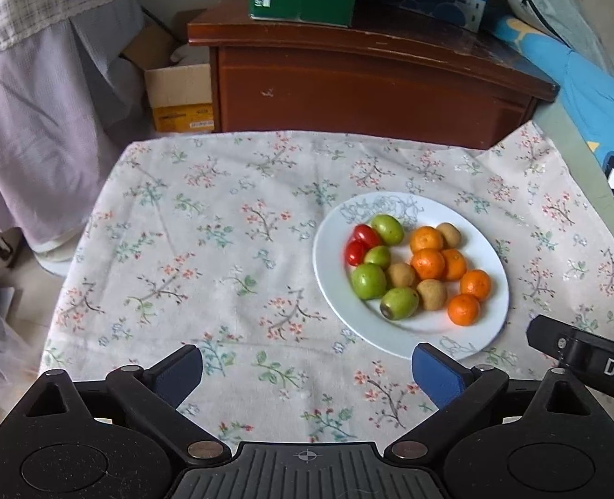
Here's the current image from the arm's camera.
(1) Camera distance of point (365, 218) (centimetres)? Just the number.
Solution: 36.6
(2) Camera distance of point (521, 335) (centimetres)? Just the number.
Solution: 29.6
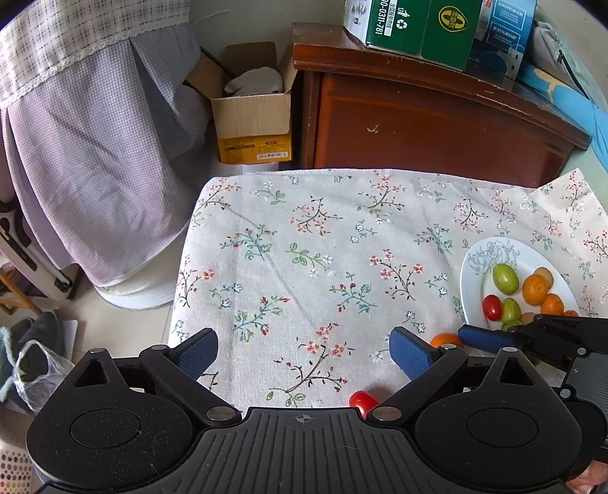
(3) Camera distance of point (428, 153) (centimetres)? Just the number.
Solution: 32.9
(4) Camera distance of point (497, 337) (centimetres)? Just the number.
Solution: 16.8
